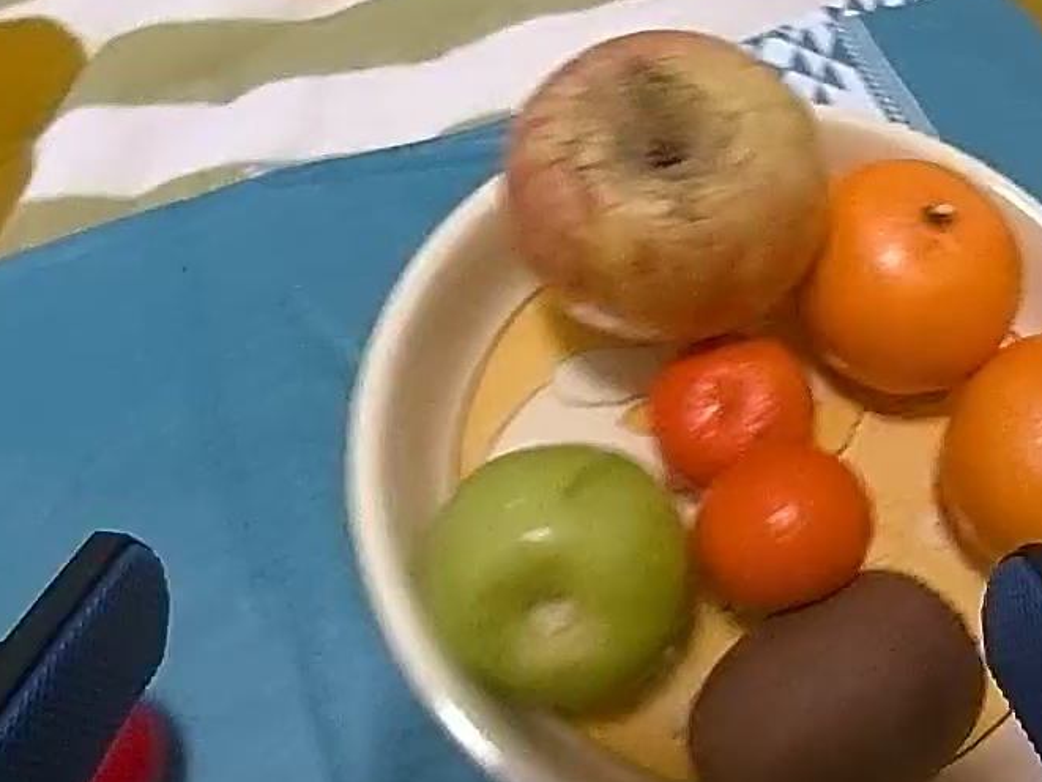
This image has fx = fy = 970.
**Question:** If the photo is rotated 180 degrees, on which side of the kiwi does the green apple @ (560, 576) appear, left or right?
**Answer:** Right

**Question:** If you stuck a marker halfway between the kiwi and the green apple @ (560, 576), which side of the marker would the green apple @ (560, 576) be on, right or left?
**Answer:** Left

